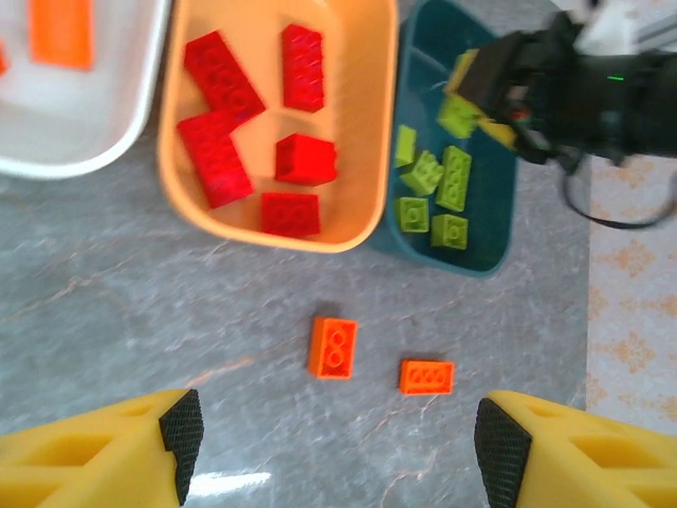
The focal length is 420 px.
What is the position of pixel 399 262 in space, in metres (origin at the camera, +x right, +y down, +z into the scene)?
(0.066, 0.008, 0.415)

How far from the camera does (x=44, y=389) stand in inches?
9.93

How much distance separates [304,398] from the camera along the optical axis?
0.350 m

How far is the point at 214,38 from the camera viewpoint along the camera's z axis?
11.51 inches

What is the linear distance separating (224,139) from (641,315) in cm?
63.8

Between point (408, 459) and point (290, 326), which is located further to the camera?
point (408, 459)

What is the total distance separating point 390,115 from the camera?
32.8cm

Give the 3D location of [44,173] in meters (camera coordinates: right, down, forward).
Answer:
(-0.142, -0.040, 0.203)

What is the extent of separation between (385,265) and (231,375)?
6.94 inches

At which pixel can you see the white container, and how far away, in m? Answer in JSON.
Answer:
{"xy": [106, 148], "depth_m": 0.219}

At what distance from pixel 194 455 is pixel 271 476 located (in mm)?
276

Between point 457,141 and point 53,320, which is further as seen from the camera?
point 457,141

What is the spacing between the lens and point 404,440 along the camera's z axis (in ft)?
1.342

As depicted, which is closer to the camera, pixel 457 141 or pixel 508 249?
pixel 508 249

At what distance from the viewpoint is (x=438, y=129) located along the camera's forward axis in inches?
17.72

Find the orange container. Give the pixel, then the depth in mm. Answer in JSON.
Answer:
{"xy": [169, 169], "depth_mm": 234}

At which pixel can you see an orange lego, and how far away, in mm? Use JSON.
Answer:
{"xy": [61, 30], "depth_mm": 245}

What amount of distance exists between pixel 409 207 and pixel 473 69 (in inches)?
5.19

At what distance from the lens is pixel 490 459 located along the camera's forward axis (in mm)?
86

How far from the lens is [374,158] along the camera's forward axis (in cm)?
32.9
